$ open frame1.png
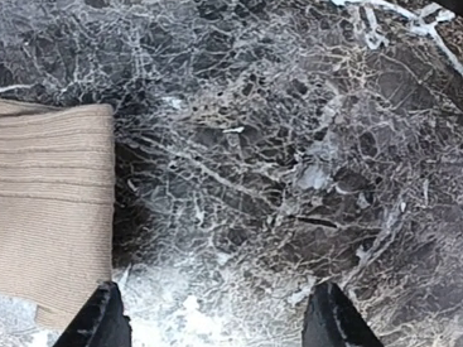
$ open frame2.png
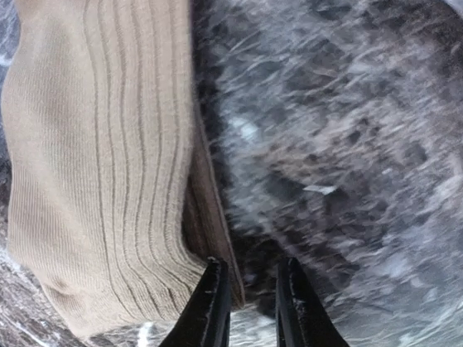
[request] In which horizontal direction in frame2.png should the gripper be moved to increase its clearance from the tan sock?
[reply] right
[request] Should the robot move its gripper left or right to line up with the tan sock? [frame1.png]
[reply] left
